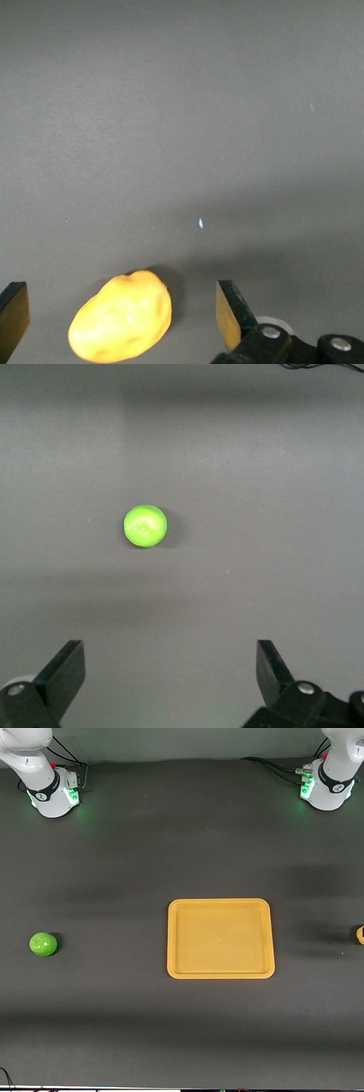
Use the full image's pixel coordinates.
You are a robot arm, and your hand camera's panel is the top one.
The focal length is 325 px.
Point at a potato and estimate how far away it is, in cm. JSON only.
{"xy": [121, 318], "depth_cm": 25.4}
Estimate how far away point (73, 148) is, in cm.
30.9
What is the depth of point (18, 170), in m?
0.315
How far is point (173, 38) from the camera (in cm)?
29.5
